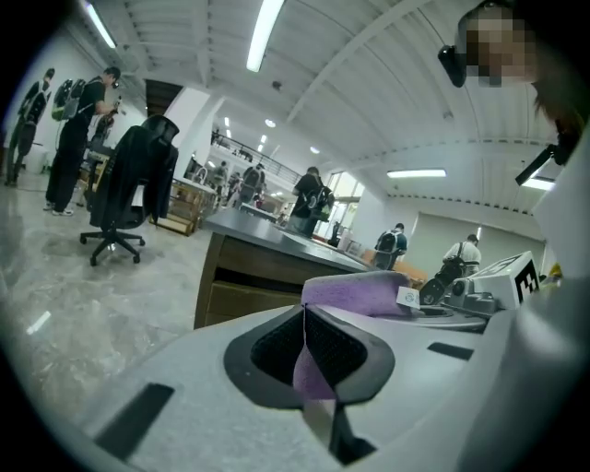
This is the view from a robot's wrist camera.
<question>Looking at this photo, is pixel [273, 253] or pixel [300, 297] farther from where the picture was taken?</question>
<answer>Pixel [300, 297].</answer>
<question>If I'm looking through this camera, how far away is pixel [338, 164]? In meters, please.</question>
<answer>3.35 m.</answer>
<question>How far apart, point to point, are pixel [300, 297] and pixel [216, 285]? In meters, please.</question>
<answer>0.17 m.</answer>
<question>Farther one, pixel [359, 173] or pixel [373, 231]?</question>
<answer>Pixel [373, 231].</answer>
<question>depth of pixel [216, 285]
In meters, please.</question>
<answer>0.20 m.</answer>
